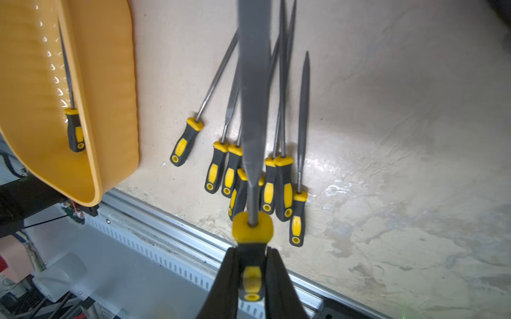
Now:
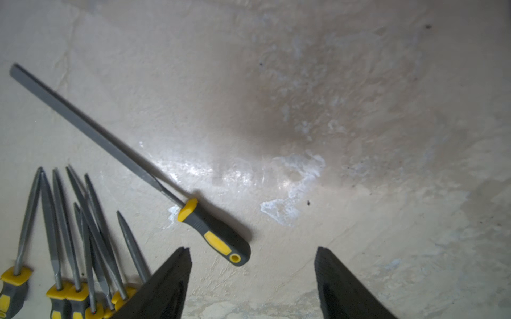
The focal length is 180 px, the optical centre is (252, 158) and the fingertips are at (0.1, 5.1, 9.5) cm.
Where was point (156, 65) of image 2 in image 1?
out of view
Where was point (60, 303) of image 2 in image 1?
[220, 157]
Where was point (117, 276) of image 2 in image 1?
[282, 133]
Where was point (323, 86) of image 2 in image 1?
out of view
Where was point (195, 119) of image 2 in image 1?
out of view
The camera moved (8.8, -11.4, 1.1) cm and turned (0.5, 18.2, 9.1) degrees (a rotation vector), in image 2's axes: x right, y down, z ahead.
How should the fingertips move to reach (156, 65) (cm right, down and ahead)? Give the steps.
Match in image 1: out of view, so can't triangulate
Depth ≈ 9.8 cm
Right of the camera ≈ -5.2 cm
Down from the camera ≈ -4.7 cm
Offset = (right, down, depth) - fingertips = (-5.2, -4.7, 9.8) - (0.1, 5.1, 9.5) = (-5.3, -9.8, 0.3) cm
Between the fingers? no
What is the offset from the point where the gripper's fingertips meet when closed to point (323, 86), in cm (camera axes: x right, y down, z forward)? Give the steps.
Match in image 1: out of view, so can't triangulate
Depth ≈ 10.2 cm
Right of the camera ≈ 4.0 cm
Down from the camera ≈ -3.8 cm
Offset = (right, down, depth) - fingertips = (4.0, -3.8, 10.2) - (0.1, 5.1, 9.5) = (3.9, -8.9, 0.7) cm
Between the fingers? no
